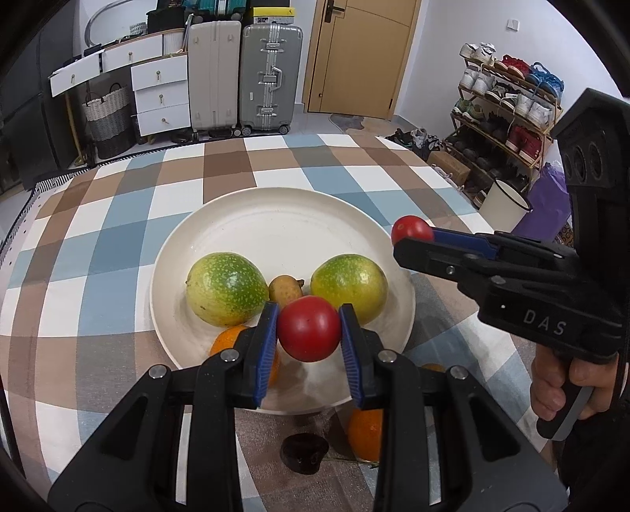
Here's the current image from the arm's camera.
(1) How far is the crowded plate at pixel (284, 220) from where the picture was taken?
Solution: 26.0 cm
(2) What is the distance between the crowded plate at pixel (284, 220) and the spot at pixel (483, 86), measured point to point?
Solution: 178.4 cm
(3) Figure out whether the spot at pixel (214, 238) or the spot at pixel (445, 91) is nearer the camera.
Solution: The spot at pixel (214, 238)
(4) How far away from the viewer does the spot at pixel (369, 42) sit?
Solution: 190.7 cm
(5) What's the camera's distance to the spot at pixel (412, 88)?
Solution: 233.7 cm
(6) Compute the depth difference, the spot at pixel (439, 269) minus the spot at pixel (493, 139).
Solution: -100.1 cm
